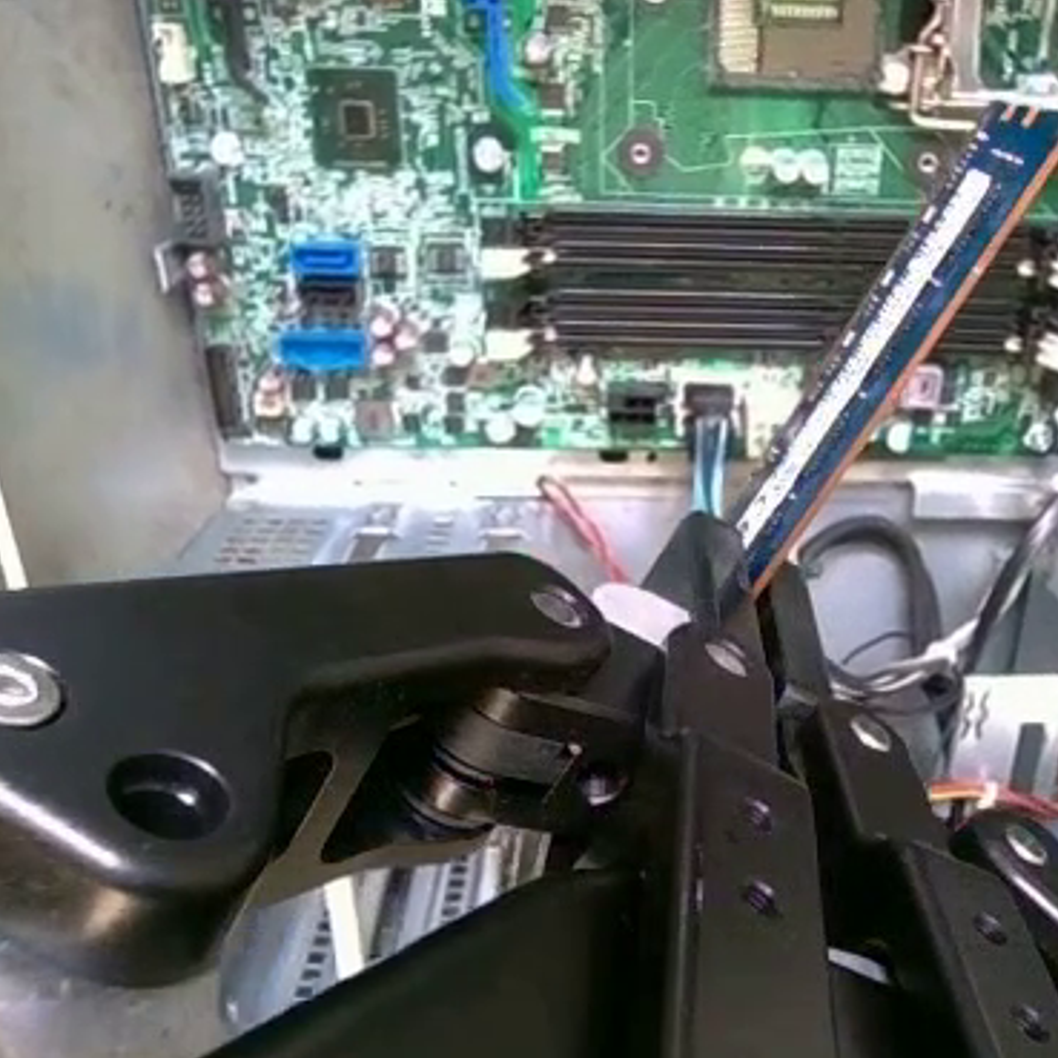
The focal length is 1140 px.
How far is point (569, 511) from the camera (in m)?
0.35
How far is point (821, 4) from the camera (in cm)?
27.8
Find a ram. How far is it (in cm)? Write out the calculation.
Position in the image: (910, 302)
Opposite edges: (746, 559), (1038, 113)
Apparent size = sqrt((1038 - 746)^2 + (559 - 113)^2) = 533 px
Physical size: about 6.4 cm
Distance from the camera = focal length * physical size / apparent size = 1140 * 6.4 / 533 = 13.7 cm
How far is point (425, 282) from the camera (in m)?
0.31
